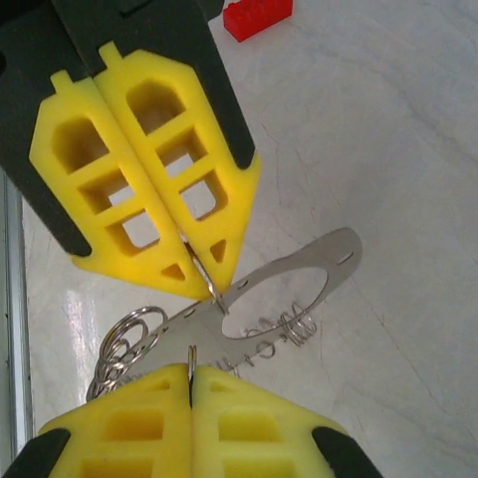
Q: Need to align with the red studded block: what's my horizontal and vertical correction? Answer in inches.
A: 3 to the right / 4 up
